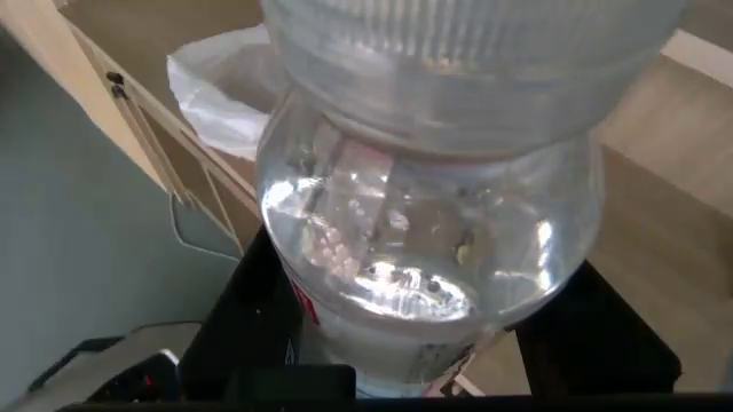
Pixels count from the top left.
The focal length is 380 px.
**Out of the spot at pixel <155, 139> and the spot at pixel <45, 185>, which one is the farther away?
A: the spot at pixel <45, 185> B: the spot at pixel <155, 139>**
A: the spot at pixel <45, 185>

**which is deeper the spot at pixel <2, 231> or the spot at pixel <711, 237>
A: the spot at pixel <2, 231> B: the spot at pixel <711, 237>**
A: the spot at pixel <2, 231>

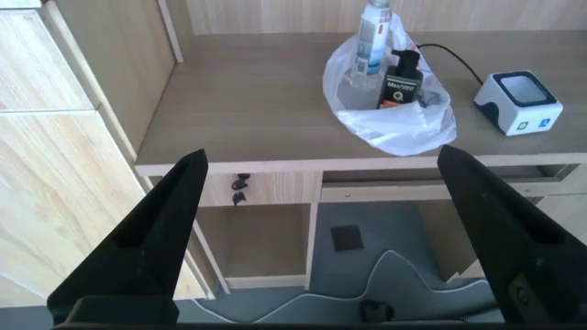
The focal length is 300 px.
**Out of the spot at pixel <258, 269> and the spot at pixel <295, 54>, which one is the farther away?
A: the spot at pixel <295, 54> B: the spot at pixel <258, 269>**
B: the spot at pixel <258, 269>

**which is deeper the spot at pixel <389, 78> or the spot at pixel <339, 93>
A: the spot at pixel <339, 93> B: the spot at pixel <389, 78>**
A: the spot at pixel <339, 93>

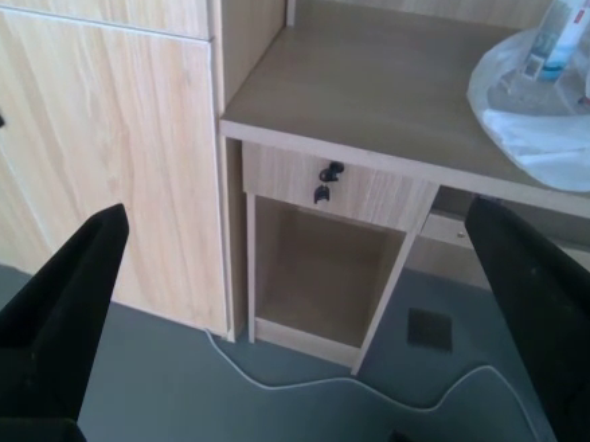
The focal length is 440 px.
**which is deeper the spot at pixel <325, 218> or the spot at pixel <112, 372>
A: the spot at pixel <112, 372> B: the spot at pixel <325, 218>**
B: the spot at pixel <325, 218>

